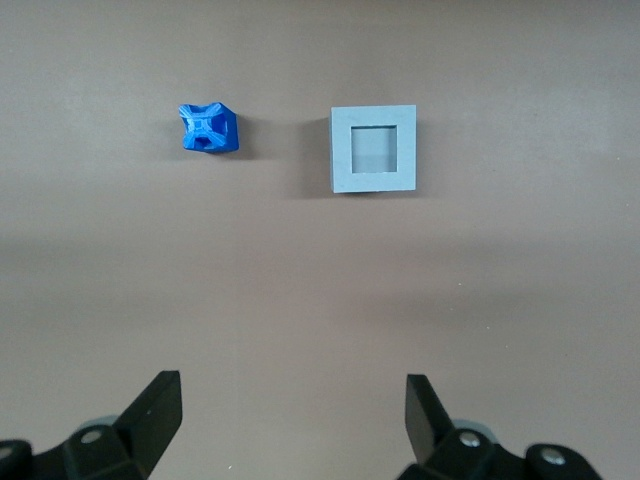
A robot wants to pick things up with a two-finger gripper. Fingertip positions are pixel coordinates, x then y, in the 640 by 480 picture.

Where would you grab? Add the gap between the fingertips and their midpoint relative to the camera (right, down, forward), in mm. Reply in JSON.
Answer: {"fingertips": [[201, 89], [211, 166]], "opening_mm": 83, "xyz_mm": [-130, -124, 423]}

